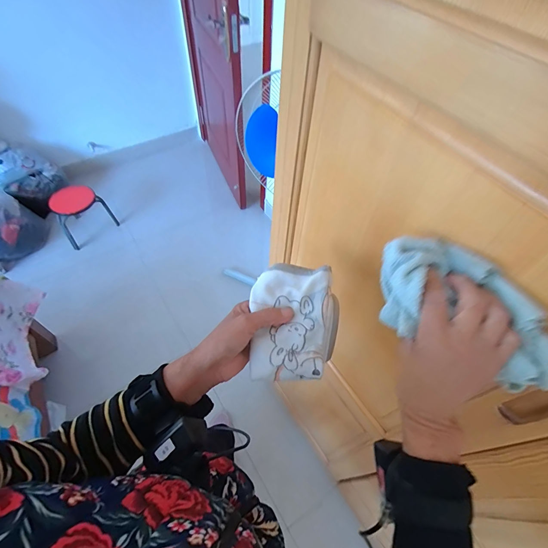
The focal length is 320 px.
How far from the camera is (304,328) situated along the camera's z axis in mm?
364

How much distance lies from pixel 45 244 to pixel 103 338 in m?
0.677

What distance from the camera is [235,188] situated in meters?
1.977

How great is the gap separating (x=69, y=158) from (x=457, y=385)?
102.18 inches

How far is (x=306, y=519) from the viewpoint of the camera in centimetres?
116.0

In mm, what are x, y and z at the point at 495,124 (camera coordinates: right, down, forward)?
(169, -115, 241)

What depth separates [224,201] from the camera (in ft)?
6.847

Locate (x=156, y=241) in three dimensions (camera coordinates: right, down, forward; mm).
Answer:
(-754, -205, 2022)

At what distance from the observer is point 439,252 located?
1.002 ft

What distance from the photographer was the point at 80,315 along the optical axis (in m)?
1.692

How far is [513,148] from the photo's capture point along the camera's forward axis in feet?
0.776

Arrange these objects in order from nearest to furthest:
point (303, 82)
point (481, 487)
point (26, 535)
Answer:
point (26, 535)
point (303, 82)
point (481, 487)

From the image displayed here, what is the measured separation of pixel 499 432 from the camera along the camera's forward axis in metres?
0.360

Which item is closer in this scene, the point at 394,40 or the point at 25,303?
the point at 394,40

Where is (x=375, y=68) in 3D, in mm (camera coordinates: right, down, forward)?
(98, -198, 304)

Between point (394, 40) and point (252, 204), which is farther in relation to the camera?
point (252, 204)

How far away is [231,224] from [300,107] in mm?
1749

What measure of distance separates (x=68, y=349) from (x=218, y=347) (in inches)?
62.17

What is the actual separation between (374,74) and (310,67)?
9.5 centimetres

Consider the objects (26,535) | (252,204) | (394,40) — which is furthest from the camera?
(252,204)

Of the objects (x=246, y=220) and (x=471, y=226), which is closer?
(x=471, y=226)

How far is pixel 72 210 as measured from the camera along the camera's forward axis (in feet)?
5.833

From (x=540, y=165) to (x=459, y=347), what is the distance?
0.149 meters
